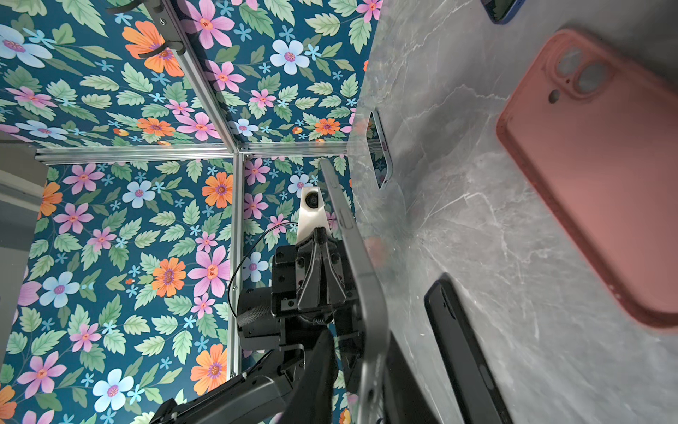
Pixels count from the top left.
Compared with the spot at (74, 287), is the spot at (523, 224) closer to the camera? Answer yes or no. yes
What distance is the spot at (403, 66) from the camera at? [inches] Roughly 15 inches.
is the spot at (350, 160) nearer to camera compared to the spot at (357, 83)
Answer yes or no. no
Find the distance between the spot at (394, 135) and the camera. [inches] It's about 17 inches away.
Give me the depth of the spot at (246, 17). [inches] I'd estimate 18 inches.
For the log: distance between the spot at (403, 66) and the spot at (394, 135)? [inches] Roughly 4 inches.
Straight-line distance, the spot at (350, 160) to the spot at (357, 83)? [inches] Approximately 9 inches.
